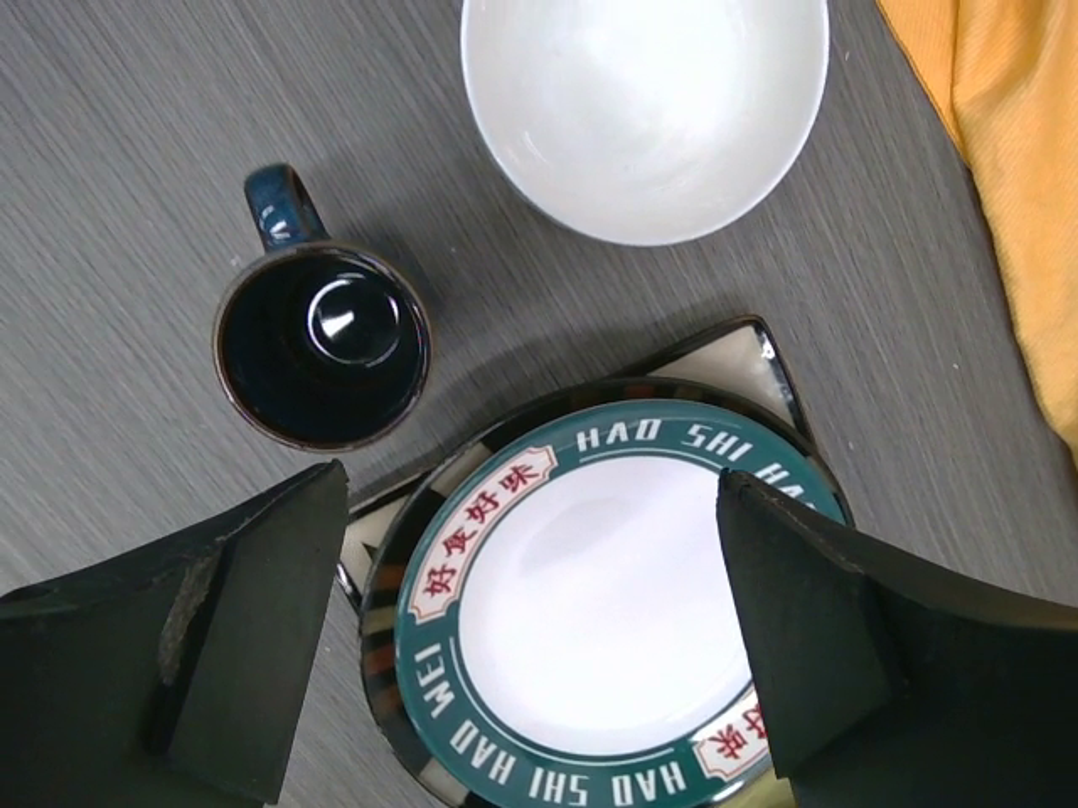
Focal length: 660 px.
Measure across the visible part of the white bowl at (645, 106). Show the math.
True span ≈ 11.0 cm
Opposite edges: (477, 123), (814, 123)
Span in the image = 814 − 477 = 337 px
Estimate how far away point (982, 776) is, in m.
0.064
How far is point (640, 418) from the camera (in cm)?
25.7
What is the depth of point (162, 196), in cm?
24.8
